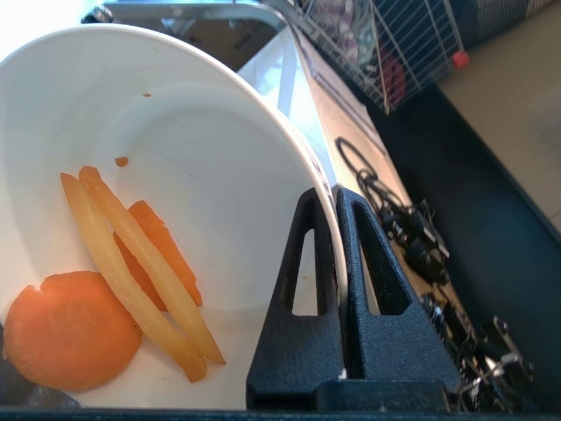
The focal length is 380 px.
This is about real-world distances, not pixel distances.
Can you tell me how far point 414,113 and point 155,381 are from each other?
1.059 meters

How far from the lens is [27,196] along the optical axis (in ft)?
0.437

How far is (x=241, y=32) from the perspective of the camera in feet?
2.759

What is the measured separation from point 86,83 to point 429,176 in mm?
911

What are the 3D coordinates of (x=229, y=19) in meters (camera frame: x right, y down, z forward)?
(-0.108, -0.412, 0.812)

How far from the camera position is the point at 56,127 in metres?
0.128

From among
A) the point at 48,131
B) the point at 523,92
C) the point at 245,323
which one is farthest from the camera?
the point at 523,92

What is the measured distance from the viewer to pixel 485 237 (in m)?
0.748

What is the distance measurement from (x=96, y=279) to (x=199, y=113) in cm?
7.2

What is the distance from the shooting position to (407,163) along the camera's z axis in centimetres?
98.6

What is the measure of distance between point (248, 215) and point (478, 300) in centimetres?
70.2

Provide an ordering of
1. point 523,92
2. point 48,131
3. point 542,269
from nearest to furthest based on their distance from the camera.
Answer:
point 48,131 < point 542,269 < point 523,92

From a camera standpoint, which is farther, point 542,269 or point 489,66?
point 489,66

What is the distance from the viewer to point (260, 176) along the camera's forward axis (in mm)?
137

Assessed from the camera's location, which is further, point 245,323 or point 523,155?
point 523,155

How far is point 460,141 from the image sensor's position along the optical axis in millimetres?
895

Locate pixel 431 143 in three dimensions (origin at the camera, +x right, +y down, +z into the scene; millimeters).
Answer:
(396, -175, 956)

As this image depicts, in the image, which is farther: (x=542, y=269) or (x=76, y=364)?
(x=542, y=269)

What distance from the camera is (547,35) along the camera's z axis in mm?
847

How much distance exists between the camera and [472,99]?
3.026 feet

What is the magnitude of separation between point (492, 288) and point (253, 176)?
2.345 ft

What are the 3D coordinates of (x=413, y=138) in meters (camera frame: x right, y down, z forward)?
(0.367, -0.197, 1.011)

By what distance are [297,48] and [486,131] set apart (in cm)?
48.7
